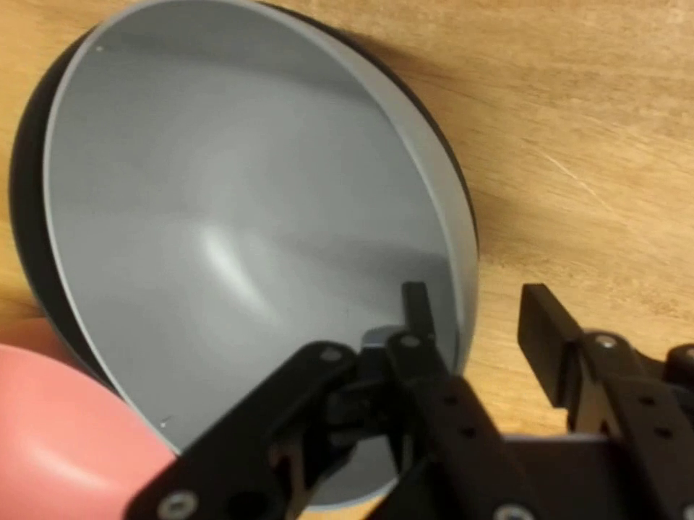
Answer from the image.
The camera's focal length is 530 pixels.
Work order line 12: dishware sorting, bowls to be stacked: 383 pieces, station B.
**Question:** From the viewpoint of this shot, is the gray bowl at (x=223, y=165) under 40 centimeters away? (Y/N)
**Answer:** Y.

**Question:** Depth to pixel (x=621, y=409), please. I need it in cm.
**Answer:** 9.1

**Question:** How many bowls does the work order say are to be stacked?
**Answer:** The work order says 383 pieces are to be stacked.

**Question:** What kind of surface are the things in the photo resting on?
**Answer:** A light wooden surface

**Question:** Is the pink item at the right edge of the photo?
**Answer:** No, the pink item is at the lower left of the photo.

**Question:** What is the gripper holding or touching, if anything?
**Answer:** The gripper has one finger inside the gray bowl and the other outside it, with the bowl's rim between them, but it isn't clear whether it is gripping it.

